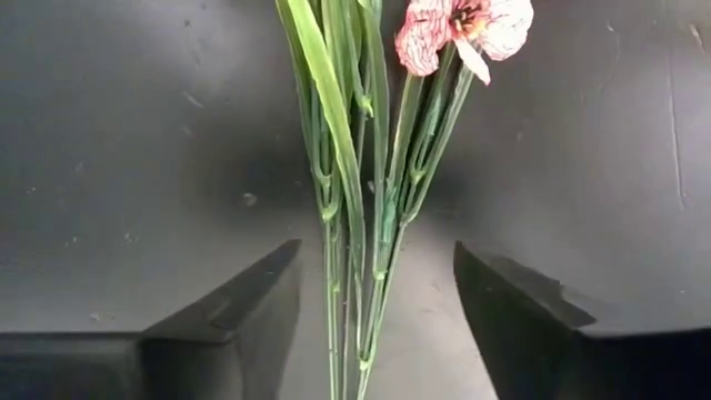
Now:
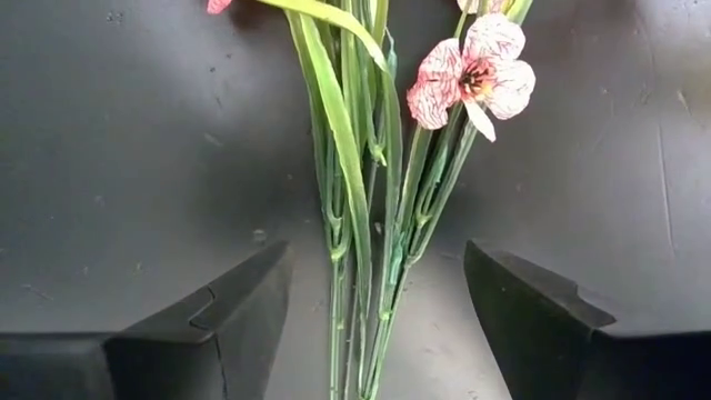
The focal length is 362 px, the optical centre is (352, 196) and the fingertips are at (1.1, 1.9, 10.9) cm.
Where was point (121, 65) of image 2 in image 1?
[91, 23]
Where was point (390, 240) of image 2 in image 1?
[381, 197]
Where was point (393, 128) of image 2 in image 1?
[379, 74]
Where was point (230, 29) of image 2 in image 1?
out of view
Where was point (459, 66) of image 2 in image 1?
[449, 2]
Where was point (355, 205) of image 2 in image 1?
[344, 161]
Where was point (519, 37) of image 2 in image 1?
out of view
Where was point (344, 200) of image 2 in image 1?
[333, 157]
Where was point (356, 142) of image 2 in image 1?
[341, 94]
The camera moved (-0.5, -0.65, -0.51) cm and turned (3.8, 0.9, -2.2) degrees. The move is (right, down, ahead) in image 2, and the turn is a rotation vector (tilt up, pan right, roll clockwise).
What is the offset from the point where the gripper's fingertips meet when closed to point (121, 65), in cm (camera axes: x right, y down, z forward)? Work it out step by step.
In image 1: (91, 23)
Lens distortion: small
Corrected for the turn = (91, 23) rotated by (-3.8, -0.9, 2.2) degrees = (97, 40)
Parallax in y = 40 − 65 = -25 px
Pixels from centre = 40 − 196 = -156 px
Depth = (focal length × move down − pixels from centre × move ahead) / parallax = (362 × (-0.65) − (-156) × (-0.51)) / (-25) = (-235.3 − 79.56) / (-25) = -314.86 / (-25) = 12.6 cm
Right of the camera ≈ -8.2 cm
Down from the camera ≈ -4.6 cm
From the fingertips = (right, down, depth) − fingertips = (-8.2, -4.6, 12.6) − (1.1, 1.9, 10.9) = (-9.3, -6.5, 1.7) cm
Would closing now pinch that exact spot? no
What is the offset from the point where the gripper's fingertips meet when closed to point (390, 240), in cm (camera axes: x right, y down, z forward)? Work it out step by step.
In image 1: (381, 197)
Lens distortion: small
Corrected for the turn = (381, 197) rotated by (-3.8, -0.9, 2.2) degrees = (375, 222)
Parallax in y = 222 − 240 = -18 px
Pixels from centre = 222 − 196 = 26 px
Depth = (focal length × move down − pixels from centre × move ahead) / parallax = (362 × (-0.65) − 26 × (-0.51)) / (-18) = (-235.3 − (-13.26)) / (-18) = -222.04 / (-18) = 12.3 cm
Right of the camera = (x − centre x) × depth / focal length = (390 − 352) × 12.3 / 362 = 1.3 cm
Down from the camera = (y − centre y) × depth / focal length = (240 − 196) × 12.3 / 362 = 1.5 cm
From the fingertips = (right, down, depth) − fingertips = (1.3, 1.5, 12.3) − (1.1, 1.9, 10.9) = (0.2, -0.4, 1.4) cm
Would closing now pinch that exact spot? maybe
